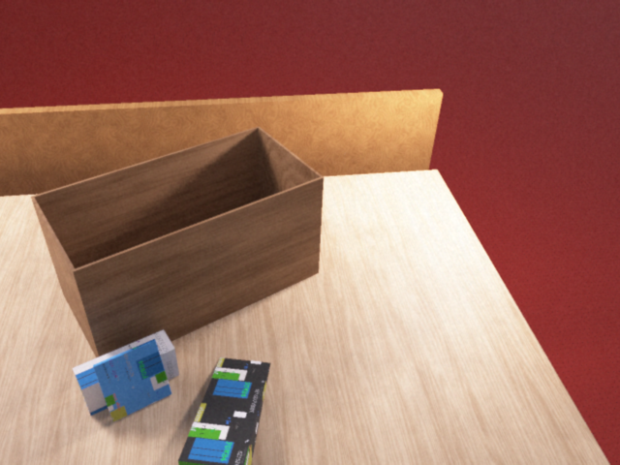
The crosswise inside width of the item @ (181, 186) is 6.3 in.
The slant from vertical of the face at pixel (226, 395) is 73°.
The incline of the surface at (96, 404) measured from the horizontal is 90°.
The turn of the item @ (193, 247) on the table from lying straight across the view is 35°.
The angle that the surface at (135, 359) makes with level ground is 70°.
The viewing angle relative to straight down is 51°.
